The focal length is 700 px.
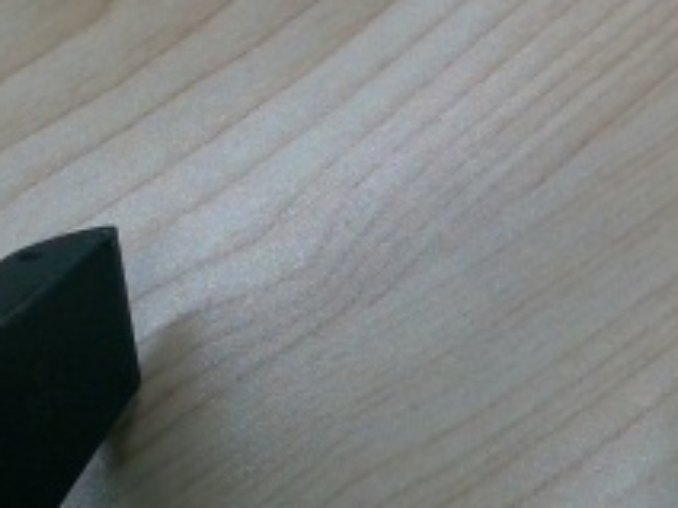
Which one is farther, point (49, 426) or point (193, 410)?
point (193, 410)

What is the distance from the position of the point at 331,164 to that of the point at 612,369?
7.3 centimetres

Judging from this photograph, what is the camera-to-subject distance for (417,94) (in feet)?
0.515

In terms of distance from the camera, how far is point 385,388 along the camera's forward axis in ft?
0.453

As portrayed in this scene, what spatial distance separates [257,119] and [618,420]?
10.0 cm

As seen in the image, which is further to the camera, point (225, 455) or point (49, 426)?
point (225, 455)

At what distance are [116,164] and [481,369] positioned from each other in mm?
89

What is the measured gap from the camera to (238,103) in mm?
159

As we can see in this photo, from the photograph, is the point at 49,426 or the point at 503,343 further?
the point at 503,343

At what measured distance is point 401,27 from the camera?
0.163 metres

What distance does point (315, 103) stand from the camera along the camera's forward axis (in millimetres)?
158

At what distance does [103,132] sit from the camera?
159 mm

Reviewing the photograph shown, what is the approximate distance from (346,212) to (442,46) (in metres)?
0.047

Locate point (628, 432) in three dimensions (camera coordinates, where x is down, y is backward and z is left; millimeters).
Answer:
(35, -131, -57)

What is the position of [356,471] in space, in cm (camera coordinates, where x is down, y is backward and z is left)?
(4.2, -13.4, -0.4)

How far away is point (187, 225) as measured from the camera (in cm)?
15.1

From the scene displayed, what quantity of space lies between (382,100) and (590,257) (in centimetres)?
5.8

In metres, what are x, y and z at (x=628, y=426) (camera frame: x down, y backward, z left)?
(0.034, -0.131, -0.057)

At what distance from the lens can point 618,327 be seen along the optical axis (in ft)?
0.452

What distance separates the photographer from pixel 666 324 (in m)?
0.137

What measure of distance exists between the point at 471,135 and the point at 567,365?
2.14 inches
